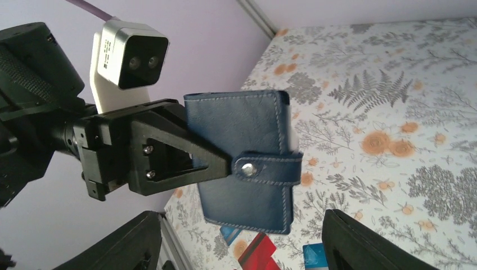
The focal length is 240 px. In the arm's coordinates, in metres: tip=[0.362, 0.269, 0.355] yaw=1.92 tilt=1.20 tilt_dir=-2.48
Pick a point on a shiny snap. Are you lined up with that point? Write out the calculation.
Shiny snap: pixel (246, 166)
Spot straight below the gripper: below the picture
Gap right in the picture ≈ -0.030 m
Gap up in the picture ≈ 0.055 m
Picture right, in the arm's axes = (cos(yaw), sin(yaw)) = (cos(1.92), sin(1.92)) = (-0.342, 0.940)
Picture up, in the arm's axes = (-sin(yaw), cos(yaw)) = (-0.940, -0.342)
Move = gap right × picture right + gap up × picture up = -0.030 × (-0.342, 0.940) + 0.055 × (-0.940, -0.342) = (-0.041, -0.047) m
Target = tip + move = (0.362, 0.269) + (-0.041, -0.047) = (0.321, 0.222) m
Distance to move = √((-0.041)² + (-0.047)²) = 0.062 m
Lined up (within 0.02 m)? 0.062 ≥ 0.02, so no
